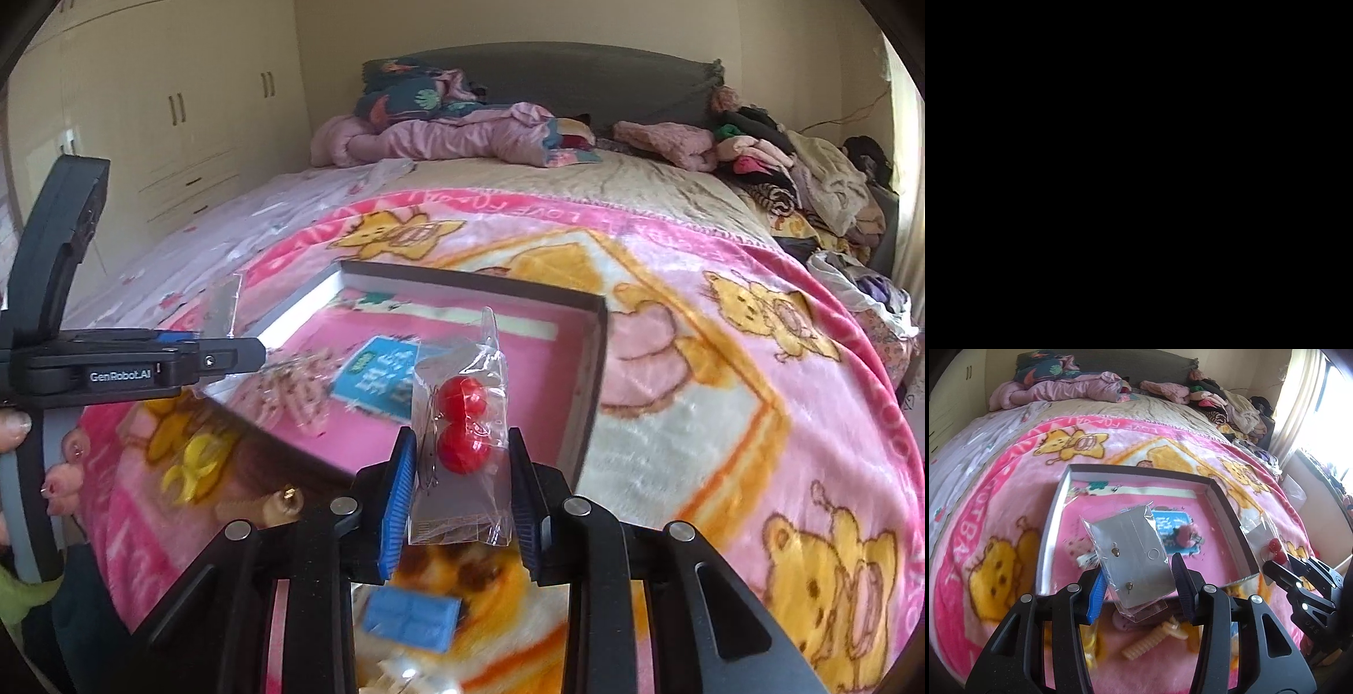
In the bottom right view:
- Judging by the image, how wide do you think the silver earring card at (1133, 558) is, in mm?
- Roughly 39 mm.
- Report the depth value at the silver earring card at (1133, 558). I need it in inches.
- It's roughly 4 in from the lens.
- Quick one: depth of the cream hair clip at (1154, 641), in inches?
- Close to 6 in.
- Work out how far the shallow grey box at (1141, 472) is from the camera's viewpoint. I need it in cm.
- That's 30 cm.
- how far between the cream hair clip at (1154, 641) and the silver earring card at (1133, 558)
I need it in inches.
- roughly 5 in
